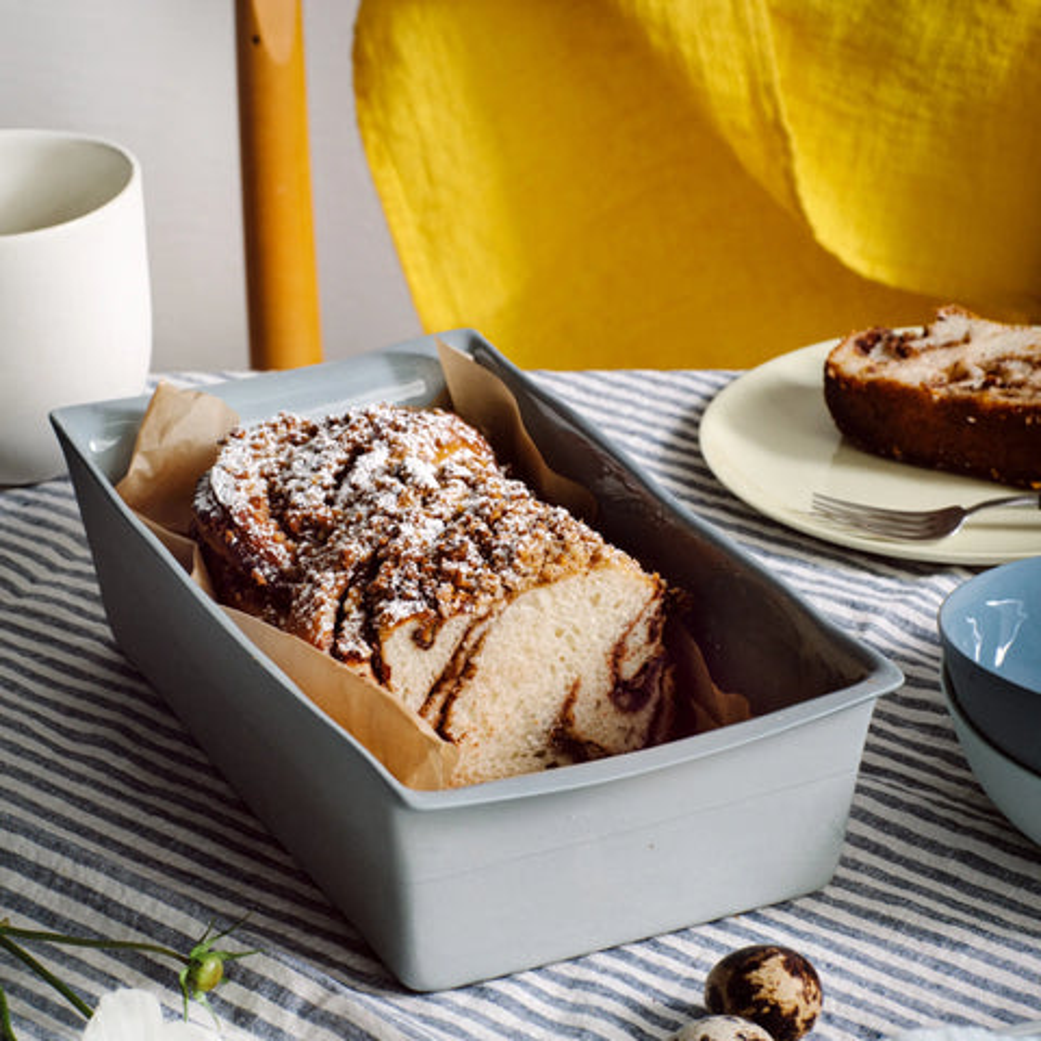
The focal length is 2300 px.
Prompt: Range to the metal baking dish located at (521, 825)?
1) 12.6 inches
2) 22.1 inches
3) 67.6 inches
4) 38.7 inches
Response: 2)

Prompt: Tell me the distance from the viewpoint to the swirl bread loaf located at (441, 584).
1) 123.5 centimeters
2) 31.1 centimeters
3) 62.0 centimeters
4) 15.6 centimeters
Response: 3)

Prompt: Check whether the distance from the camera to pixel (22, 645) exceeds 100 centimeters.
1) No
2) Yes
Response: 1)

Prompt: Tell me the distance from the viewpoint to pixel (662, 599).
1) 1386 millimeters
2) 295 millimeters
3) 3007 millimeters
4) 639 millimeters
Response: 4)

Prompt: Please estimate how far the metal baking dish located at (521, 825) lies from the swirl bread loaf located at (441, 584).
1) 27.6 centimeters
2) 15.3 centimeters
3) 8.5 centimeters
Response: 3)

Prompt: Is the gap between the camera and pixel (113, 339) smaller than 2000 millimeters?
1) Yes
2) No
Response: 1)

